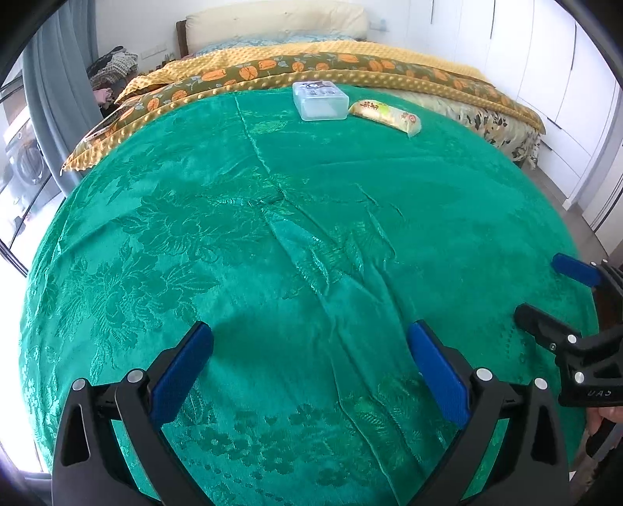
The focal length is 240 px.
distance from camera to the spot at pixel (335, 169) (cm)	19
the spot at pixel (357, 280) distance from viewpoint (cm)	13
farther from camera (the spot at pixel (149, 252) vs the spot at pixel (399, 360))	spot at pixel (149, 252)
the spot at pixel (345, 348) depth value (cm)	10
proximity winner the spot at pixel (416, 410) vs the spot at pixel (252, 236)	spot at pixel (416, 410)
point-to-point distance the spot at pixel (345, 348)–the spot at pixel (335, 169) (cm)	14
